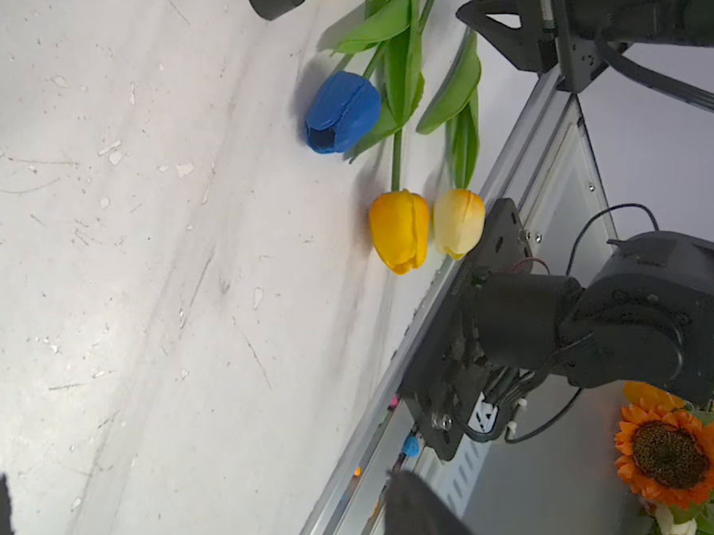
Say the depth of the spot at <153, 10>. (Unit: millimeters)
Approx. 216 mm
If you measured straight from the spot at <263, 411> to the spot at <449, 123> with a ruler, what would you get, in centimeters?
Approx. 25.2 cm
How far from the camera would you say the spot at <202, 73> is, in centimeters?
Approx. 24.0 cm
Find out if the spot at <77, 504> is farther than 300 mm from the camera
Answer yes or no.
No
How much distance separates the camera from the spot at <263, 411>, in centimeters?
Approx. 28.0 cm
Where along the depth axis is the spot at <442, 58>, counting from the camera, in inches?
Approx. 16.8 in
